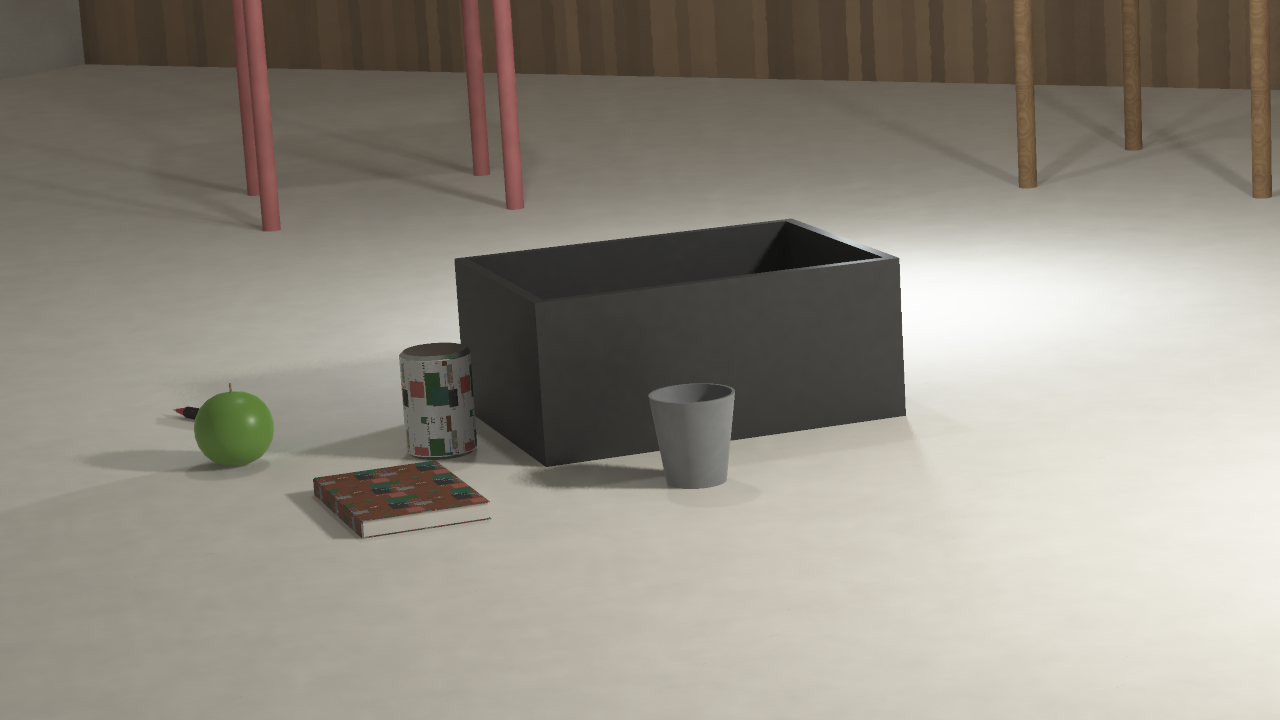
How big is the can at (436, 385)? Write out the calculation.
True size ≈ 12.1 cm
Opposite edges: (433, 343), (442, 459)
Size in pixels = √((442 - 433)² + (459 - 343)²) = 116 px
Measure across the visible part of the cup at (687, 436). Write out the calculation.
True size ≈ 7.1 cm
Opposite edges: (657, 436), (730, 436)
Size in pixels = 730 - 657 = 73 px
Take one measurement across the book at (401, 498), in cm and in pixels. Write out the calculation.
True size ≈ 13.8 cm
Opposite edges: (330, 509), (472, 488)
Size in pixels = √((472 - 330)² + (509 - 488)²) = 144 px
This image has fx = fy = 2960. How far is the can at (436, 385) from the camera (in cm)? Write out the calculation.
Distance = focal length × true size / size in pixels = 2960 × 12.1 / 116 = 308.8 cm
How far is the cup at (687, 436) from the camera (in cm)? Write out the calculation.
Distance = focal length × true size / size in pixels = 2960 × 7.1 / 73 = 287.9 cm
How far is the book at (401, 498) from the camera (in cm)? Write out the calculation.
Distance = focal length × true size / size in pixels = 2960 × 13.8 / 144 = 283.7 cm
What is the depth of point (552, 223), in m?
4.462
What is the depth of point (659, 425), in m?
2.883
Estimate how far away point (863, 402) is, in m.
3.111
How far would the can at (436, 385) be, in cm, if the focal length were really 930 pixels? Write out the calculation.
Distance = focal length × true size / size in pixels = 930 × 12.1 / 116 = 97.0 cm
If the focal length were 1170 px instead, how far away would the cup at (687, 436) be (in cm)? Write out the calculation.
Distance = focal length × true size / size in pixels = 1170 × 7.1 / 73 = 113.8 cm
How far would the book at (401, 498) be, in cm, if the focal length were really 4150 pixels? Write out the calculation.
Distance = focal length × true size / size in pixels = 4150 × 13.8 / 144 = 397.7 cm
